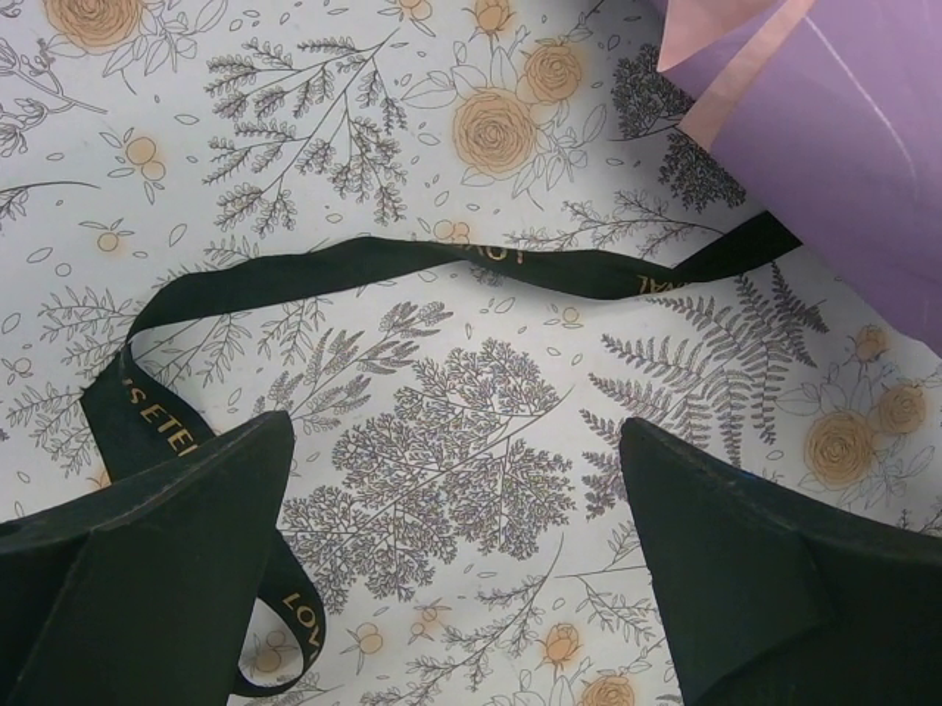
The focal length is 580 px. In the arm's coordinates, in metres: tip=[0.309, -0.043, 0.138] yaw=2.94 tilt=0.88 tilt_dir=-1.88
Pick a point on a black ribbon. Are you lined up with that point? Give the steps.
Black ribbon: pixel (142, 425)
Where the gripper would land if it went straight down: (423, 396)
Offset right in the image ≈ -0.124 m
Offset up in the image ≈ -0.012 m
Image right, in the arm's axes = (cos(yaw), sin(yaw)) = (cos(2.94), sin(2.94)) = (-0.980, 0.200)
Image up, in the arm's axes = (-sin(yaw), cos(yaw)) = (-0.200, -0.980)
Move = offset right × image right + offset up × image up = -0.124 × (-0.980, 0.200) + (-0.012) × (-0.200, -0.980) = (0.124, -0.013) m
Target = tip + move = (0.309, -0.043) + (0.124, -0.013) = (0.433, -0.056) m
Length of the move = √(0.124² + (-0.013)²) = 0.125 m
Lined up (within 0.02 m)? 0.125 ≥ 0.02, so no
